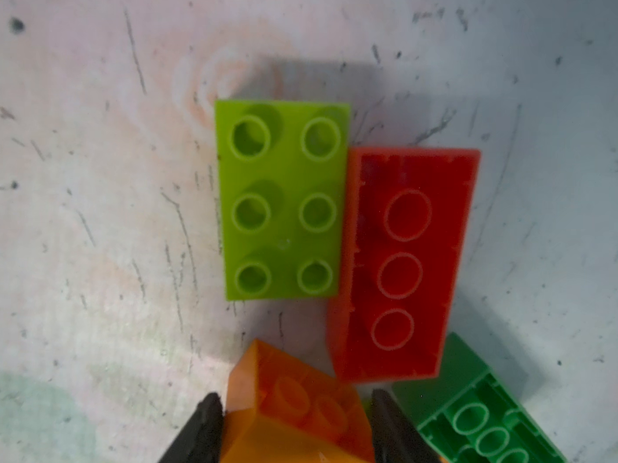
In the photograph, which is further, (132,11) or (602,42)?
(602,42)

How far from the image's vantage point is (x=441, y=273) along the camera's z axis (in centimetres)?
8.7

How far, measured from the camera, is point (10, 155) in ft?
0.257

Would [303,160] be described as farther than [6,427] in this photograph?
No

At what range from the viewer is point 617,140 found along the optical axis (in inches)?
4.38

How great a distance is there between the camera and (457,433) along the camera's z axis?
11.3 cm

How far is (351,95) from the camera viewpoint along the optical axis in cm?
9.1

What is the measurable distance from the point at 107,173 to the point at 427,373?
11.2 cm

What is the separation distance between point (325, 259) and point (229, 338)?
0.051m

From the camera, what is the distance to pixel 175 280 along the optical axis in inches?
3.81

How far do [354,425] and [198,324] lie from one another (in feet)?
0.198

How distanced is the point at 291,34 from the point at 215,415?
10.5cm

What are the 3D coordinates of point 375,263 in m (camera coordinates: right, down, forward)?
(0.018, 0.008, 0.083)

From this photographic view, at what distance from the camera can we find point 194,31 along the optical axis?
0.260ft

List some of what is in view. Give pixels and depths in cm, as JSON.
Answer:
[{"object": "lime six-stud brick", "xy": [283, 200], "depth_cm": 7.4}, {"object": "tilted orange studded plastic brick", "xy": [288, 428], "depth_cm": 8.1}, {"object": "green upturned brick", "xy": [479, 417], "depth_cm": 10.7}]

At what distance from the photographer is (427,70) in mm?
93

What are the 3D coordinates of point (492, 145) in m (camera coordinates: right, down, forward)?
(0.060, -0.027, 0.103)
